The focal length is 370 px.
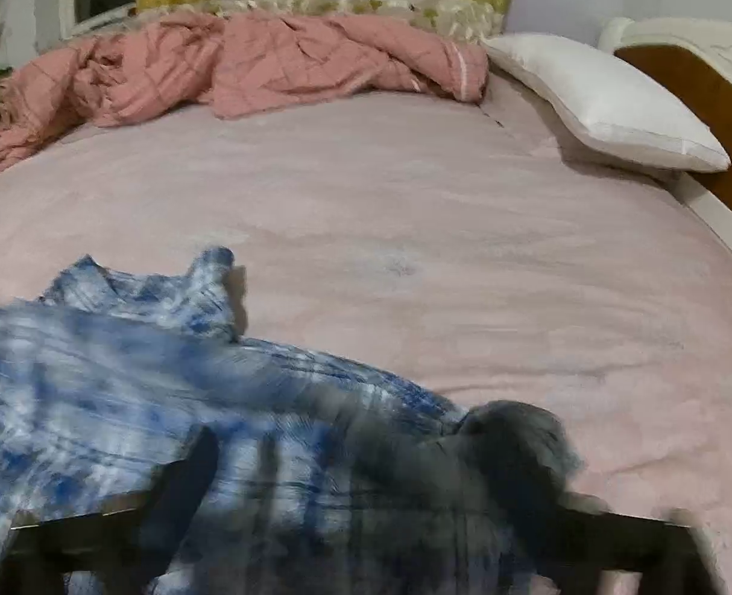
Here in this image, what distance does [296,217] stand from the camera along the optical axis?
0.381 meters

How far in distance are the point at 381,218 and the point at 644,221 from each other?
0.431 meters

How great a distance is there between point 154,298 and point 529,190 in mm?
475

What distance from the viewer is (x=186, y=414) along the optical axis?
0.169 m

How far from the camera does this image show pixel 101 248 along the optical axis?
1.079 feet

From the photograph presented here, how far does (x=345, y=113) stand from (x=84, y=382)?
0.703 meters

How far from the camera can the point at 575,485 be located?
0.171 metres

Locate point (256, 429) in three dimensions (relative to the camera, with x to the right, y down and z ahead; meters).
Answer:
(-0.054, 0.065, 0.168)

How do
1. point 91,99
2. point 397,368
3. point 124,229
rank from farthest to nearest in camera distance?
point 91,99, point 124,229, point 397,368

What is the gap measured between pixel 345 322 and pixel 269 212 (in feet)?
0.622

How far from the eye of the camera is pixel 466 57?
2.664 feet

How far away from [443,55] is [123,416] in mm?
1009

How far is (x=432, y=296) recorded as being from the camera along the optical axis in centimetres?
29.4

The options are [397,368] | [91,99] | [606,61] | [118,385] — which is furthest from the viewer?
[91,99]

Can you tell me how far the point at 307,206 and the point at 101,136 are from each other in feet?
2.293

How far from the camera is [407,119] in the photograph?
69.3cm

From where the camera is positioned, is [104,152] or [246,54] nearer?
[104,152]

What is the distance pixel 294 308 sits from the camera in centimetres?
27.6

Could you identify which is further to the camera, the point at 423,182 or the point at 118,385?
the point at 423,182

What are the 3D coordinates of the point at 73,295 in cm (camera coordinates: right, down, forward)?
(-24.4, -0.7, 24.0)

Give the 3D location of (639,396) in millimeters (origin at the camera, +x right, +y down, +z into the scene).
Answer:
(211, 70, 219)

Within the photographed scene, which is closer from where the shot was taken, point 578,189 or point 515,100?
point 578,189

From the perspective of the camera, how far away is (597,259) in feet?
1.173
